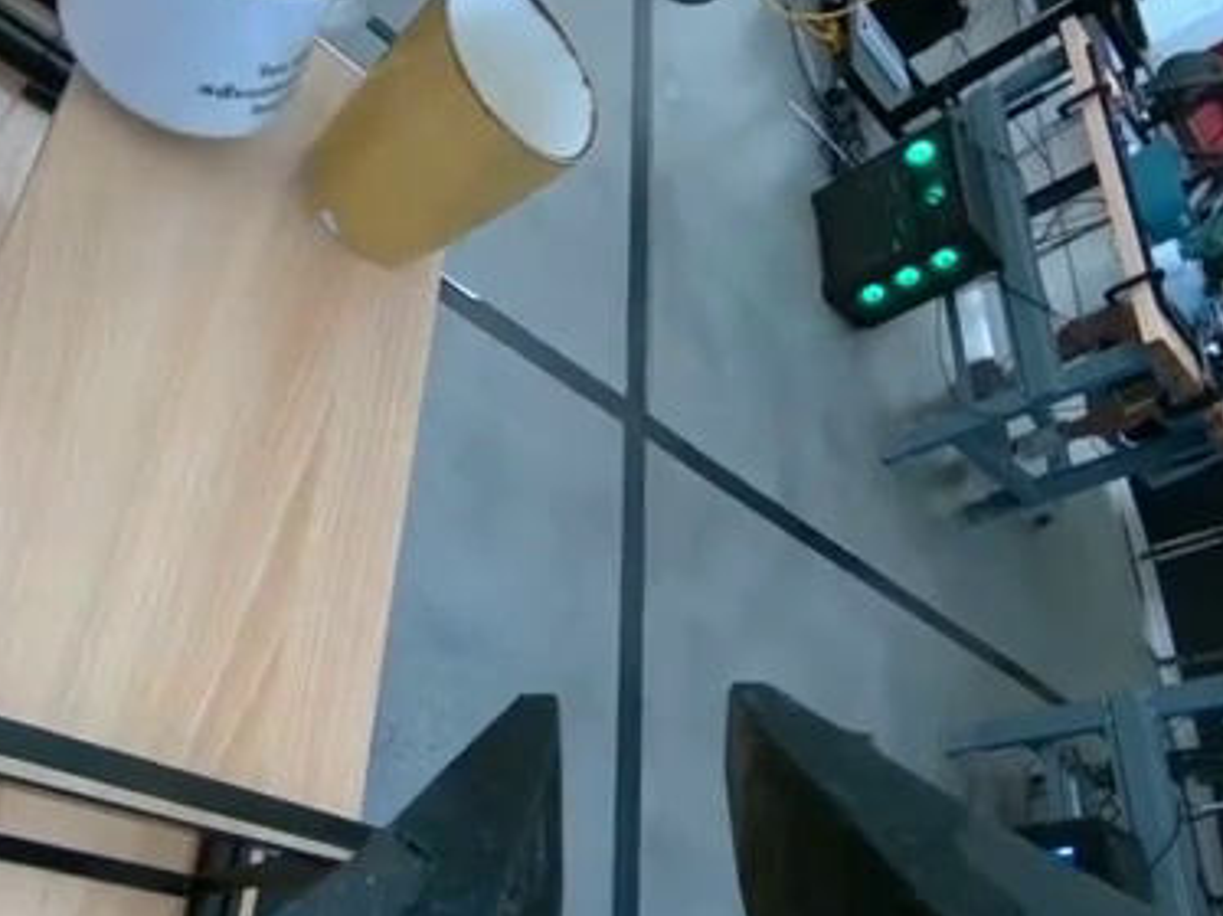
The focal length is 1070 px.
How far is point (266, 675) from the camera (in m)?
0.422
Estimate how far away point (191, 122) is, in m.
0.436
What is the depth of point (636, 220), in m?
2.696
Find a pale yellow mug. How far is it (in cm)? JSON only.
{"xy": [456, 116], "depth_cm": 44.9}
